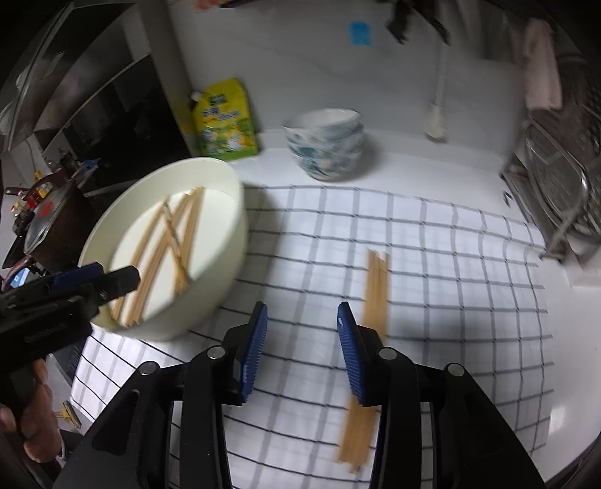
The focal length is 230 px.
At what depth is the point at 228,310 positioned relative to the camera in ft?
0.844

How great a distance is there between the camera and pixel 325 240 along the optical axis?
0.974 ft

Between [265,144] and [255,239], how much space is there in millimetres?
256

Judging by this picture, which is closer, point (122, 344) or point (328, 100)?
point (122, 344)

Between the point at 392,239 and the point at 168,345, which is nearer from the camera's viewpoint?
the point at 168,345

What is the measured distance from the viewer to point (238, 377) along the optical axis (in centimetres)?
6.8

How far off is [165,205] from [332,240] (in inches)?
11.48

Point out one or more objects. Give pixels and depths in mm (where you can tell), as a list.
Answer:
- checked cloth (432,263): 258 mm
- white deep plate (235,196)
- metal dish rack (564,188)
- yellow pouch (225,120): 396 mm

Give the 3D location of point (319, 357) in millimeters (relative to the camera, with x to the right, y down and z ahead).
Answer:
(17, 100, 217)

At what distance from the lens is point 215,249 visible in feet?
0.923

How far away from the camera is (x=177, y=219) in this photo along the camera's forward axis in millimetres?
322

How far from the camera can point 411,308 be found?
0.232m

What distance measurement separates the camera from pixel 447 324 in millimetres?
213

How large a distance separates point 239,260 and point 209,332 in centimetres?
9.3

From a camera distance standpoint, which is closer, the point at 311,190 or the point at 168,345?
the point at 168,345

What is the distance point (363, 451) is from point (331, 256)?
0.224 meters

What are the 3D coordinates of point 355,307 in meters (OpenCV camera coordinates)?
(0.057, 0.055, 0.242)

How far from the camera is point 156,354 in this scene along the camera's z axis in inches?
9.08
